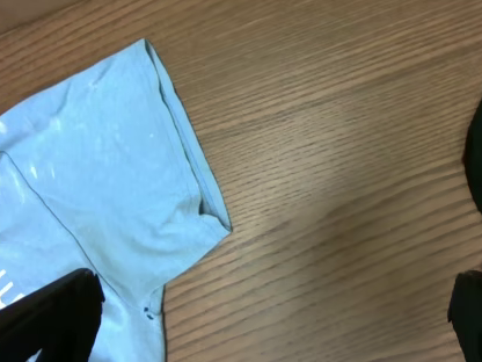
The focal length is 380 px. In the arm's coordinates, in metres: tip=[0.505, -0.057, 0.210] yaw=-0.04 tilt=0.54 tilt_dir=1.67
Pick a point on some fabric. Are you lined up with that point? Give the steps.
Fabric: at (77, 187)
Spot straight below the gripper: (298, 222)
Offset right in the image ≈ -0.194 m
Offset up in the image ≈ 0.027 m
Image right, in the arm's axes = (cos(yaw), sin(yaw)) = (cos(-0.04), sin(-0.04)) = (0.999, -0.040)
Image up, in the arm's axes = (-sin(yaw), cos(yaw)) = (0.040, 0.999)
Move = offset right · image right + offset up · image up = -0.194 · (0.999, -0.040) + 0.027 · (0.040, 0.999) = (-0.193, 0.035) m
New position = tip + move = (0.505, -0.057) + (-0.193, 0.035) = (0.312, -0.022) m
Length of the move = √((-0.193)² + 0.035²) = 0.196 m
Lined up (within 0.02 m)? 0.196 ≥ 0.02, so no
